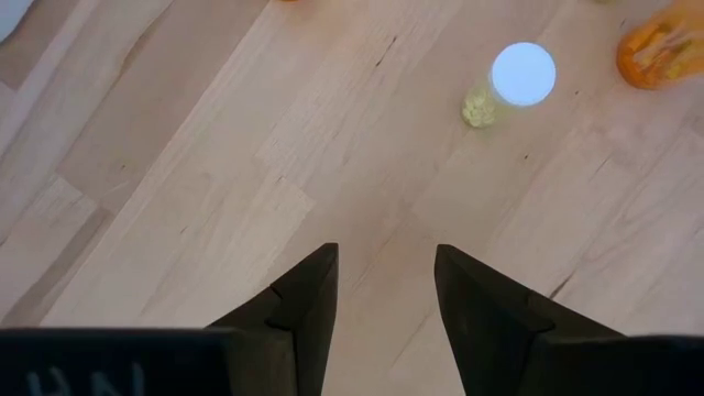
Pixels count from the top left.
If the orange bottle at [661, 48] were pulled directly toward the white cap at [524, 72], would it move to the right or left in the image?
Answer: left
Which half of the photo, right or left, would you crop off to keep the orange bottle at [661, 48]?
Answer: left
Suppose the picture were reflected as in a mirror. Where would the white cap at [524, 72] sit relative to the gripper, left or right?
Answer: left
